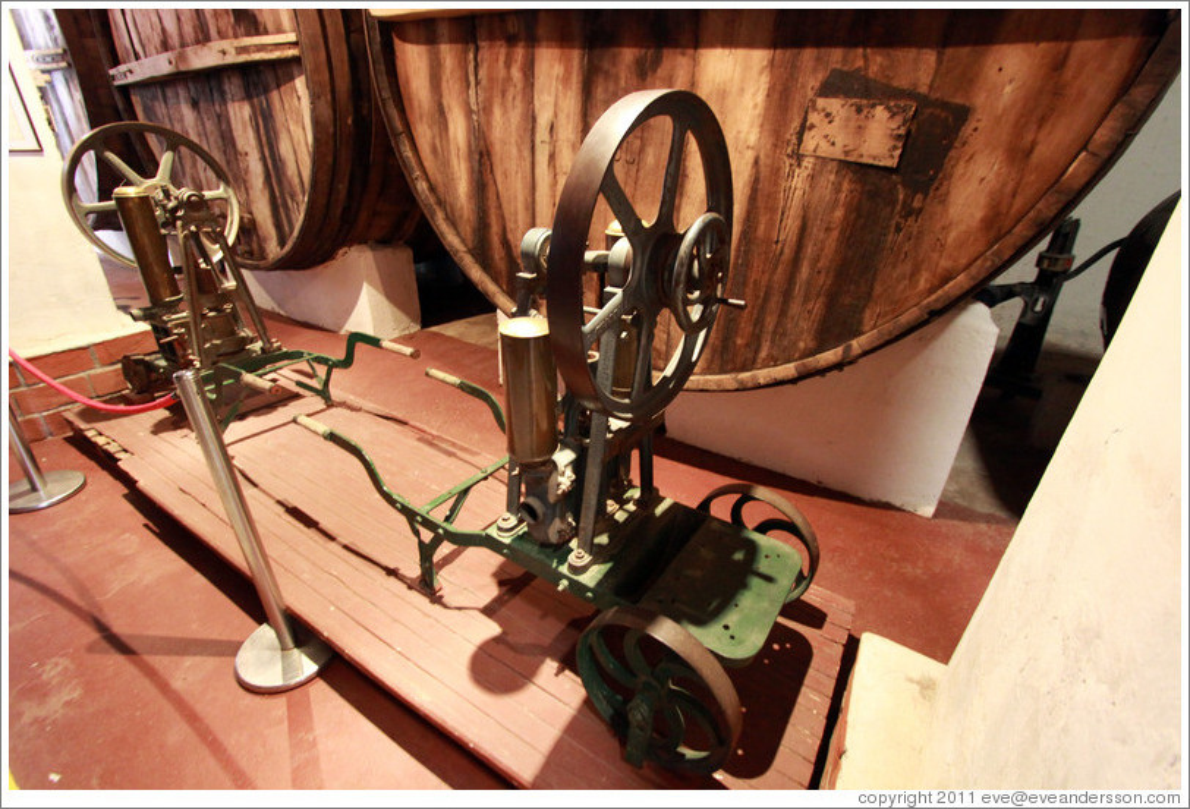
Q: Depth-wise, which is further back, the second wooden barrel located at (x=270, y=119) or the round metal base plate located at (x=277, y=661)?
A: second wooden barrel
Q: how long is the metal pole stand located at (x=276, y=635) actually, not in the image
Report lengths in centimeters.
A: 94.7
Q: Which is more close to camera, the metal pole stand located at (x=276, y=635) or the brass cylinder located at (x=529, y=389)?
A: brass cylinder
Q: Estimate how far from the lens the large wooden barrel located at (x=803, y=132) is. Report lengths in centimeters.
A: 190.0
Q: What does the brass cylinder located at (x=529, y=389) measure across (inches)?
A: 5.0
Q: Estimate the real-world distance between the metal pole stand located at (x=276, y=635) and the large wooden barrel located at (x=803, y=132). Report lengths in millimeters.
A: 2153
